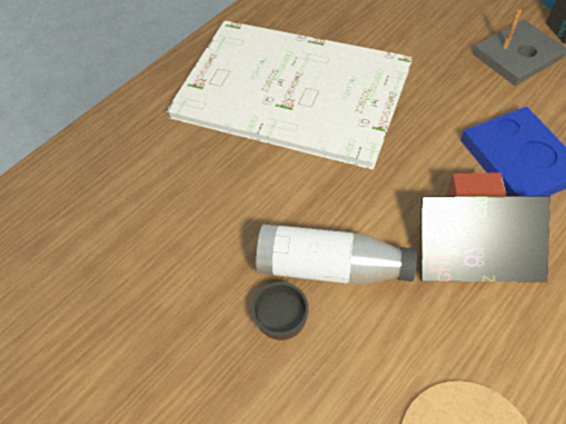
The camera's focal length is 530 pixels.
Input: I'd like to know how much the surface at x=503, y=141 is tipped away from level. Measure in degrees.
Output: 0°
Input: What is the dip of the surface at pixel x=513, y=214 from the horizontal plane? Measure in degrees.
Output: 37°
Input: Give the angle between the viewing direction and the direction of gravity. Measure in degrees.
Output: 33°
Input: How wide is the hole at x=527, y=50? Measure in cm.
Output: 2.2 centimetres
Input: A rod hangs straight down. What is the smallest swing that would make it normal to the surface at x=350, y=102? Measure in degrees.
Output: 0°
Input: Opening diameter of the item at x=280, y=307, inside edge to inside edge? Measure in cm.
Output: 4.5 centimetres
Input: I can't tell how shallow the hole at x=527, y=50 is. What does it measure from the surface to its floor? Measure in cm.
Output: 1.0 centimetres
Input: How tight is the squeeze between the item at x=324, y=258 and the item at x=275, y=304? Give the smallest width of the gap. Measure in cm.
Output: 0.7 centimetres
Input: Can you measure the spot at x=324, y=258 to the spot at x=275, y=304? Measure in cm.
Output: 6.4 centimetres
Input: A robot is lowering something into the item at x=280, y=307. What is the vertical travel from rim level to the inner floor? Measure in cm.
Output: 1.4 centimetres
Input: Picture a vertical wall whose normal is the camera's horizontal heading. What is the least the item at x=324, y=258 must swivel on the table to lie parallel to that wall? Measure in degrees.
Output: 8°
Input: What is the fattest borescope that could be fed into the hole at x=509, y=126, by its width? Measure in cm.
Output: 2.2 centimetres
